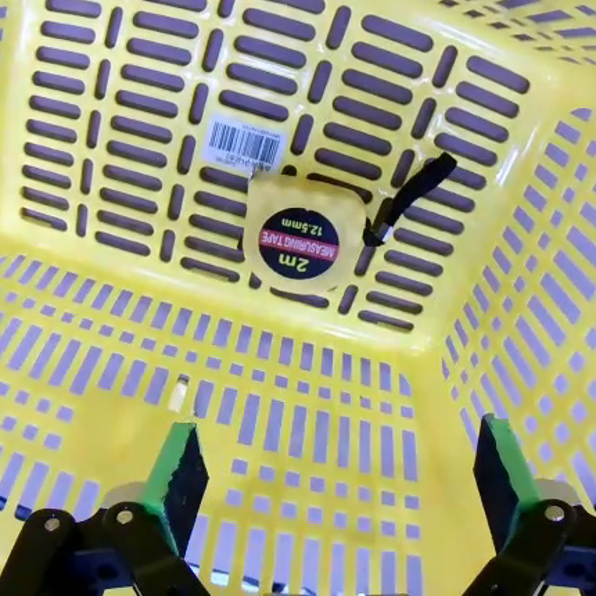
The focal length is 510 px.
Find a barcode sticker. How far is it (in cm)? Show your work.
Pixel: (247, 149)
Edges: (208, 136), (281, 158)
Span in pixels = sqrt((281 - 208)**2 + (158 - 136)**2) = 76 px
Actual span ~ 4.1 cm
Depth = focal length * actual span / span in pixels = 510 * 4.1 / 76 = 27.5 cm
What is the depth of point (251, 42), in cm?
23.3
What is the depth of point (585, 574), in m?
0.087
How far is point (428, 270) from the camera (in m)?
0.294
